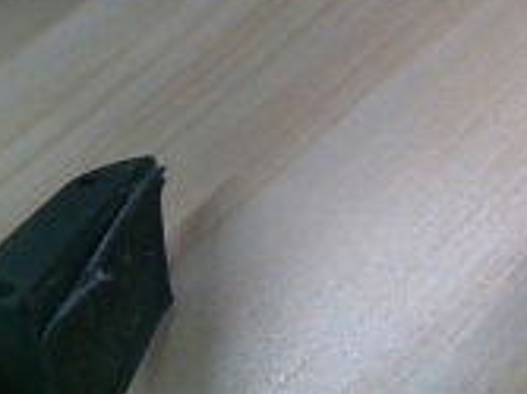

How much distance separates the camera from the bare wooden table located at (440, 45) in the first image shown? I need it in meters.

0.123 metres

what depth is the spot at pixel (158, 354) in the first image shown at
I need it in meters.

0.105 metres

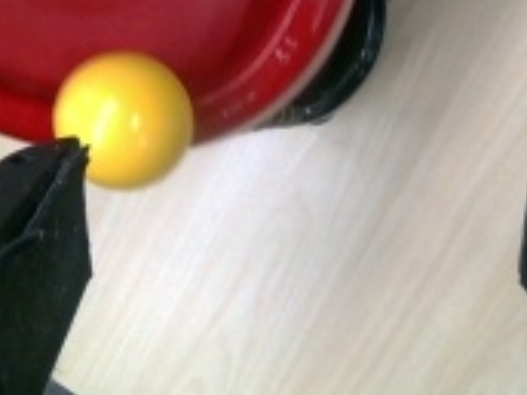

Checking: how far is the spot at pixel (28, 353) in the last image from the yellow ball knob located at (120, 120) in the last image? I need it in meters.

0.072 metres

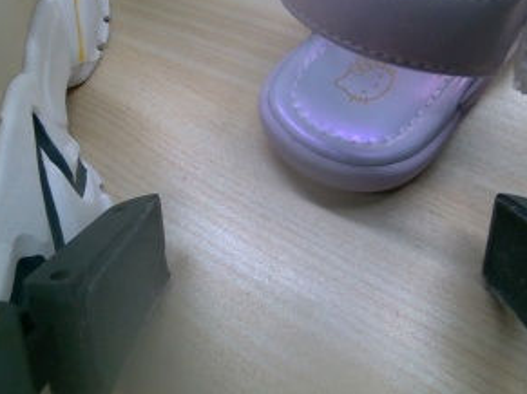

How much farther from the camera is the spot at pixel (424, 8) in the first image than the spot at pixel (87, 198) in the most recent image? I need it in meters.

0.024 metres

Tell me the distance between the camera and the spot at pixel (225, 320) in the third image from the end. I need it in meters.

0.106 metres

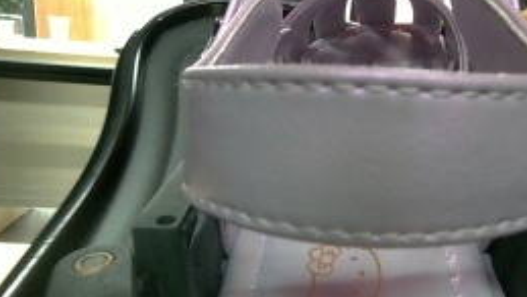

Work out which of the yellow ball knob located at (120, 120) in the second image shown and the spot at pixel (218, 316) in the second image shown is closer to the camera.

the yellow ball knob located at (120, 120) in the second image shown

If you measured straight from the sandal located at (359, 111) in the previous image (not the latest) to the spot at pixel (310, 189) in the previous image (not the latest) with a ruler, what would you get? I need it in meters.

0.026 metres

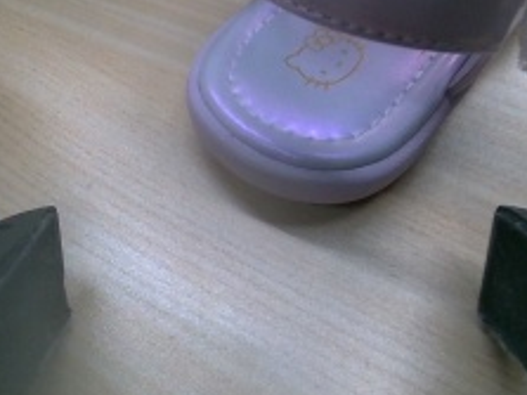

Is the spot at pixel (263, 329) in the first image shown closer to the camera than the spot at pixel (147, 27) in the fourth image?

yes

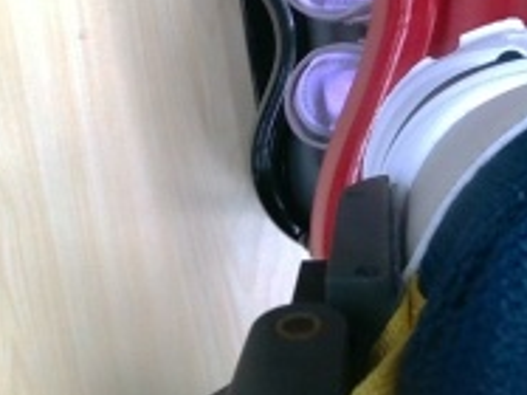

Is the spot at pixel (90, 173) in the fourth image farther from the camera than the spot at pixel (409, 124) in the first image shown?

yes

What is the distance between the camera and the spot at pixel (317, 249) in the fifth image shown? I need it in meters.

0.110 metres

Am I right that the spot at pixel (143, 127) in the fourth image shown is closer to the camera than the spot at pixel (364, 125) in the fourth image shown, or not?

no

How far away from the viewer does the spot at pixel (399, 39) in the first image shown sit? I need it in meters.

0.125 metres

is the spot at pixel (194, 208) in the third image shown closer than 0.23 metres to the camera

yes

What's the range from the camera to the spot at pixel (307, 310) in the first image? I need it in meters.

0.105 metres

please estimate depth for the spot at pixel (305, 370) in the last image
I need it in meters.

0.067 metres

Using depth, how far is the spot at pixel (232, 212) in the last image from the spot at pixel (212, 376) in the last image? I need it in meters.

0.133 metres

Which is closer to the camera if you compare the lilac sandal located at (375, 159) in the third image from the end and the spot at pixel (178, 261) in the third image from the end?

the lilac sandal located at (375, 159) in the third image from the end

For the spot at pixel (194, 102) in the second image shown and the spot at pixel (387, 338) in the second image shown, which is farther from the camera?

the spot at pixel (387, 338) in the second image shown

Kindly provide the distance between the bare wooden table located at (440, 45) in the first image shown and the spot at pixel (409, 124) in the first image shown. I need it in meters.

0.019 metres

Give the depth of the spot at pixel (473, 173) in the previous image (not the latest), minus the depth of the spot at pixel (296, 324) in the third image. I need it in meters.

0.024 metres

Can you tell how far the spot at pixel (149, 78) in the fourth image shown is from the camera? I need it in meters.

0.234 metres

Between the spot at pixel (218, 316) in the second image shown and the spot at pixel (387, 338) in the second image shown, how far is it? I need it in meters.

0.126 metres

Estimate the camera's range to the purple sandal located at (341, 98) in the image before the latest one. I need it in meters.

0.110 metres

